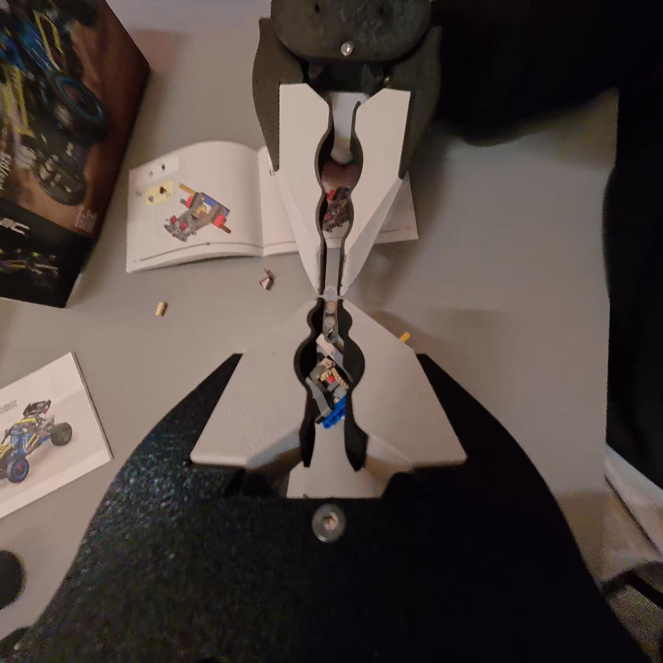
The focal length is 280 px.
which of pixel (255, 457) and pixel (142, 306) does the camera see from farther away The more distant is pixel (142, 306).
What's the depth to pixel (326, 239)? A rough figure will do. I'd estimate 25 cm.
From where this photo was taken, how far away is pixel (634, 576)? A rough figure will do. The camera is 24 cm from pixel (634, 576).
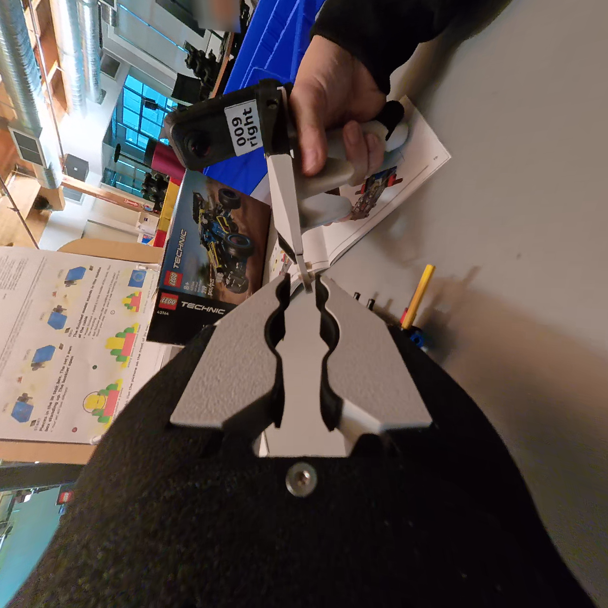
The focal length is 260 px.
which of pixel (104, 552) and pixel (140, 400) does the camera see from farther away The more distant is pixel (140, 400).
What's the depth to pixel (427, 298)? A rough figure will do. I'd estimate 17 cm.
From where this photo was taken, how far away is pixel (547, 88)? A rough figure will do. The camera is 14 cm from pixel (547, 88).
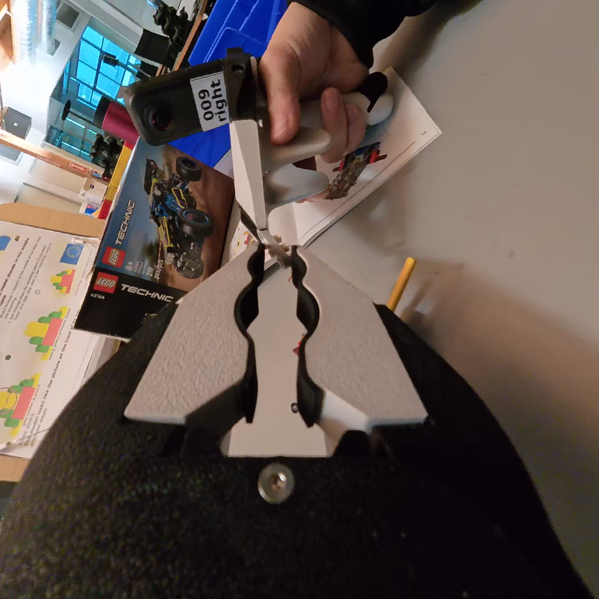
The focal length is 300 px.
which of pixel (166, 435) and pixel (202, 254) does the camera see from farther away The more distant is pixel (202, 254).
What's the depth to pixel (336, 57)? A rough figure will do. I'd estimate 20 cm.
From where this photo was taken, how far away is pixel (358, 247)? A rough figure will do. The camera is 22 cm from pixel (358, 247).
